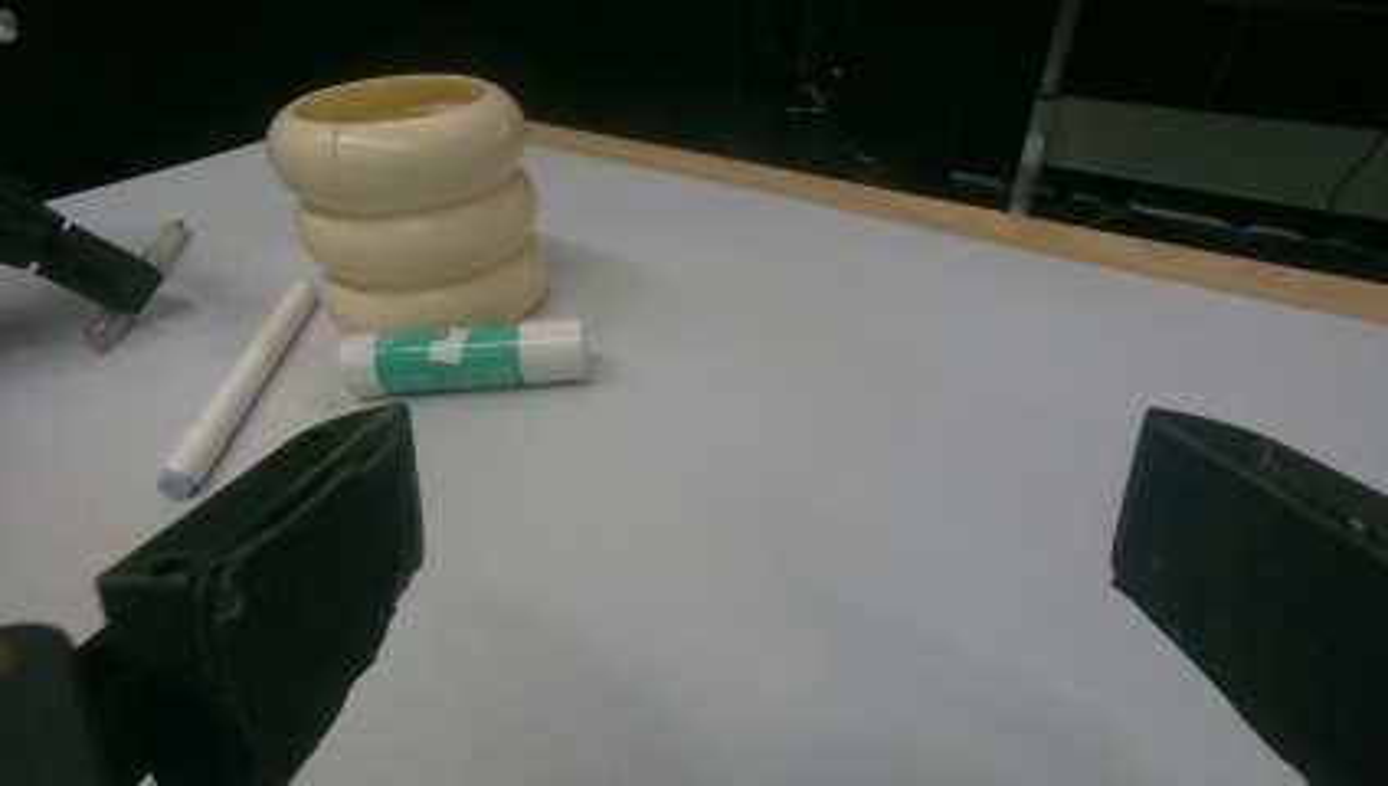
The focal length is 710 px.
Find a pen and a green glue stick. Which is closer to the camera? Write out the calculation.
Pen: at (194, 453), depth ~ 25.0 cm
Green glue stick: at (528, 352), depth ~ 28.2 cm
Depths: 25.0 < 28.2
Closer to the camera: pen
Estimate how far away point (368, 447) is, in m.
0.075
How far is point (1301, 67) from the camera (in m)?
1.358
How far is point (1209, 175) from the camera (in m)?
1.427
